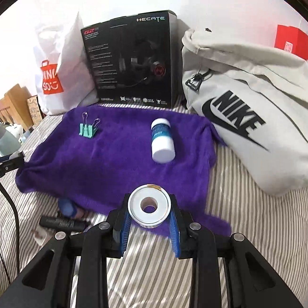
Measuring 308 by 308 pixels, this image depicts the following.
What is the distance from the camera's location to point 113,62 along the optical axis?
282mm

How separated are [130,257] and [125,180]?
11.7cm

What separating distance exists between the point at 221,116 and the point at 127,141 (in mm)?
177

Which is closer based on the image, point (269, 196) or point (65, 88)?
point (269, 196)

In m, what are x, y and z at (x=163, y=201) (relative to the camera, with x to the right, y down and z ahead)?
(0.007, 0.034, 0.099)

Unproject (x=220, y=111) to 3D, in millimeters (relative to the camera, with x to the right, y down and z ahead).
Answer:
(110, -71, 219)

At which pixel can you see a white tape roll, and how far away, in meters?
(149, 205), 0.106 meters

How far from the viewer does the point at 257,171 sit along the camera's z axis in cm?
18.7

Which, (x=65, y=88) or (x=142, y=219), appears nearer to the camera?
(x=142, y=219)

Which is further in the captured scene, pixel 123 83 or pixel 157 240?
pixel 123 83

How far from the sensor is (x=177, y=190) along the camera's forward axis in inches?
8.11

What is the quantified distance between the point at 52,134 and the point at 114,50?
0.777 feet

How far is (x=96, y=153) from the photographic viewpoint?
26.3cm

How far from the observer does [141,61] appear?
0.878 ft

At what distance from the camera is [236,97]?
0.19 m

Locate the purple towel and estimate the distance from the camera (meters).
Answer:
[111,161], 0.249 meters

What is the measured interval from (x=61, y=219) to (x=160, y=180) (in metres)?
0.17

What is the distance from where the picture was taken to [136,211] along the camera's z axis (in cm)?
9.4

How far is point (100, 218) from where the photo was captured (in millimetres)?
189

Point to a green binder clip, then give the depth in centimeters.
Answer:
(88, 130), 28.9 centimeters
